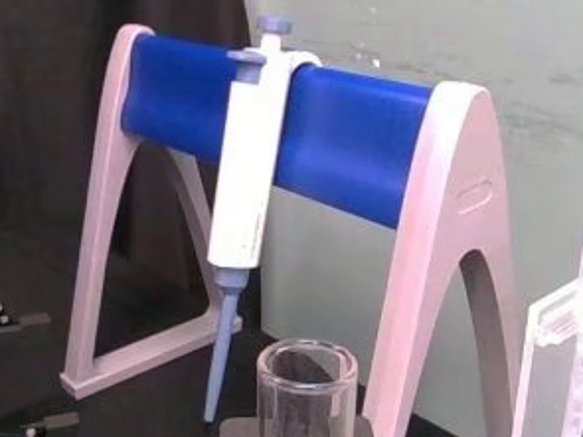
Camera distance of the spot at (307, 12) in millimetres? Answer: about 938 mm
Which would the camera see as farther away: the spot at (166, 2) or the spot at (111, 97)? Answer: the spot at (166, 2)
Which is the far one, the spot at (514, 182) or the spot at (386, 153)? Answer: the spot at (514, 182)
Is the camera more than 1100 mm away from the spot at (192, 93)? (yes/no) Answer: no
